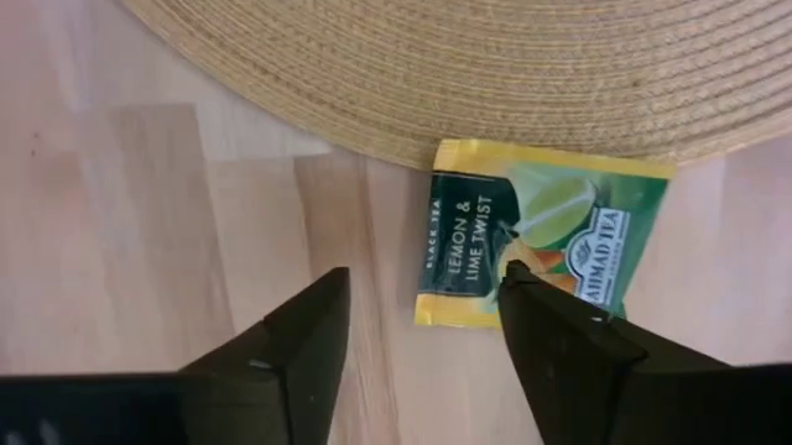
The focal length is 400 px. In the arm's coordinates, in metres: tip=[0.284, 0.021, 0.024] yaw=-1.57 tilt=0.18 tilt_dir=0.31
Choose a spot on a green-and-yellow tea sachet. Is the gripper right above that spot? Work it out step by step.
Green-and-yellow tea sachet: pixel (538, 235)
Where the gripper would land: (429, 262)
Error right in the picture ~ 0.036 m
Error up in the picture ~ 0.009 m
Picture right, in the arm's axes = (cos(yaw), sin(yaw)) = (cos(-1.57), sin(-1.57)) = (0.001, -1.000)
Picture up, in the arm's axes = (-sin(yaw), cos(yaw)) = (1.000, 0.001)
Move = error right * picture right + error up * picture up = 0.036 * (0.001, -1.000) + 0.009 * (1.000, 0.001) = (0.009, -0.036) m
New position = tip + move = (0.284, 0.021) + (0.009, -0.036) = (0.293, -0.015) m
Length of the move = sqrt(0.009**2 + (-0.036)**2) = 0.037 m
Lined up (within 0.02 m)? 0.037 >= 0.02, so no
